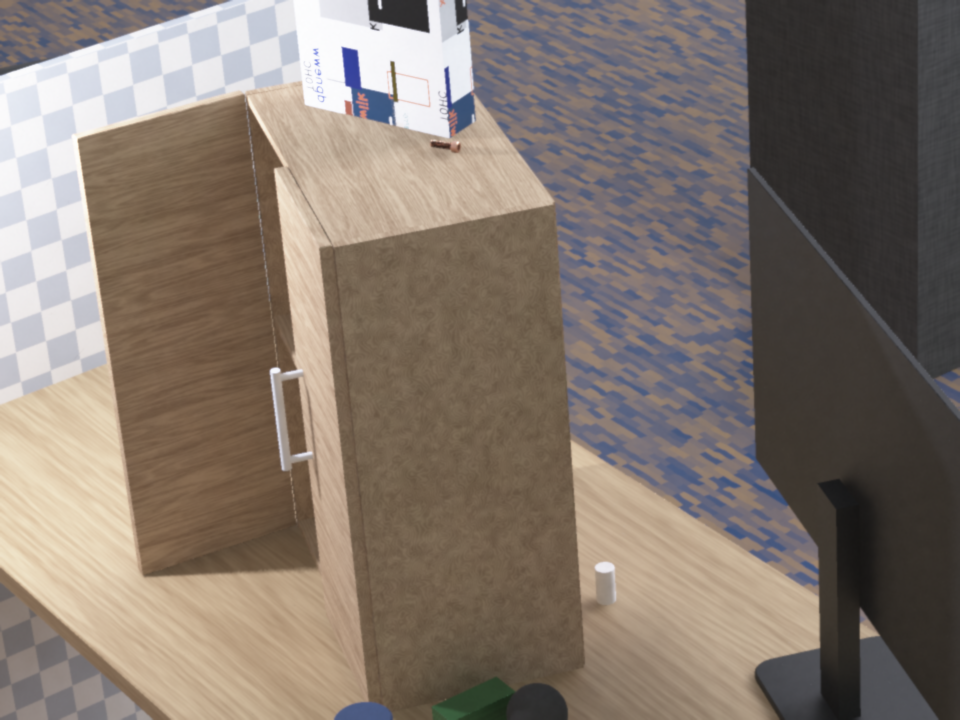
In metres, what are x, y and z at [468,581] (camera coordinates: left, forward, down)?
(0.013, 3.223, 0.241)

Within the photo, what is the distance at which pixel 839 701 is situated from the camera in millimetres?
3171

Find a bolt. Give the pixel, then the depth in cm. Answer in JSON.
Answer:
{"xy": [447, 145], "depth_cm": 316.1}

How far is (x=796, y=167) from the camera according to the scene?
222.70 inches

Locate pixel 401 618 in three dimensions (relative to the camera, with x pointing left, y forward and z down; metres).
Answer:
(0.085, 3.220, 0.281)

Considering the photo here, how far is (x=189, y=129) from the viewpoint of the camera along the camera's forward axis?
3324mm

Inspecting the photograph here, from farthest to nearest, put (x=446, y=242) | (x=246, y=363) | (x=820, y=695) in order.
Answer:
1. (x=246, y=363)
2. (x=820, y=695)
3. (x=446, y=242)

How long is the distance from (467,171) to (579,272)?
116.89 inches

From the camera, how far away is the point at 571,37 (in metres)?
7.144

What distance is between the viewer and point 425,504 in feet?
10.370

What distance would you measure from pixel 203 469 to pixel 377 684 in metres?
0.410

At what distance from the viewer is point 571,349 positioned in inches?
228.44

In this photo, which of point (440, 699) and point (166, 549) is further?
point (166, 549)

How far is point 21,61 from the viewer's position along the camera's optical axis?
7256 millimetres

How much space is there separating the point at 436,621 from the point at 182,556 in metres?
0.453

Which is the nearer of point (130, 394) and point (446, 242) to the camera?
point (446, 242)

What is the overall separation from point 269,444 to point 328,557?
0.849ft

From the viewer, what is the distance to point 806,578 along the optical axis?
5.048 metres
